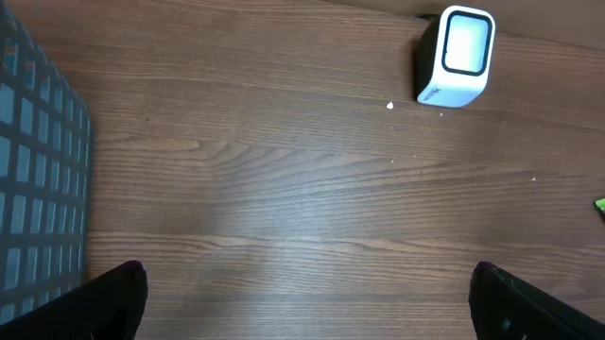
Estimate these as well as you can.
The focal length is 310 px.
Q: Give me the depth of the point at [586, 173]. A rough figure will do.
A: roughly 527 mm
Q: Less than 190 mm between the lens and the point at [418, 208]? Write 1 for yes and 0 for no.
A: 0
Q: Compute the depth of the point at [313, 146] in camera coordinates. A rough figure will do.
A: roughly 439 mm
